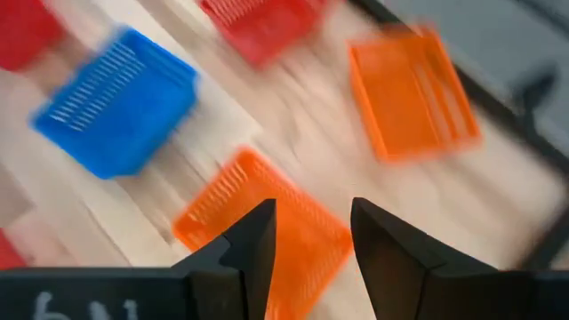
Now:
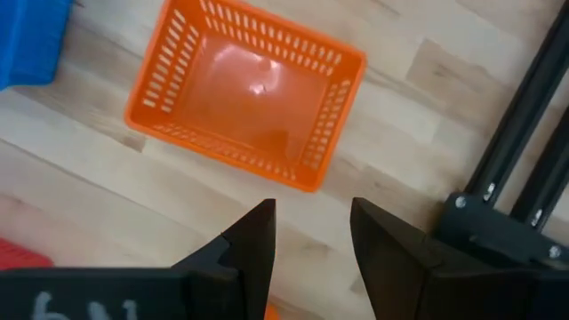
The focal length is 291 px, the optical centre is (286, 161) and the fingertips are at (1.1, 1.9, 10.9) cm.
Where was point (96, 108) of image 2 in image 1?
[156, 203]
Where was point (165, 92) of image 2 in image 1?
[208, 210]
